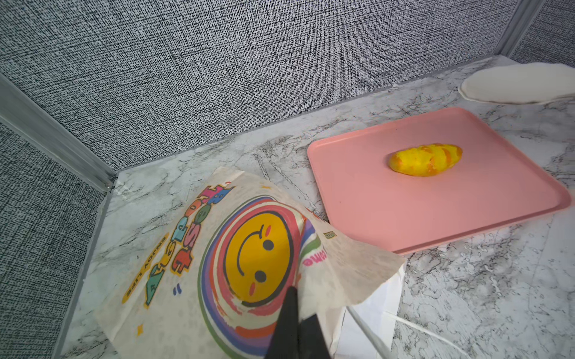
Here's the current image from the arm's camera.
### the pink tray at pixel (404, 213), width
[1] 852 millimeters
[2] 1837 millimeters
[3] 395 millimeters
3

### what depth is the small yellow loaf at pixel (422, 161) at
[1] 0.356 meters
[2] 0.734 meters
1

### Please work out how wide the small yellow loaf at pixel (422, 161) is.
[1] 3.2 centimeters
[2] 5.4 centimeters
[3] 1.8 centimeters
2

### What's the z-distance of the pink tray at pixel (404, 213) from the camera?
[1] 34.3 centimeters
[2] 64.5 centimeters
1

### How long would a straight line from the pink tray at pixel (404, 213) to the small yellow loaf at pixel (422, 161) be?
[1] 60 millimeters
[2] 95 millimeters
2

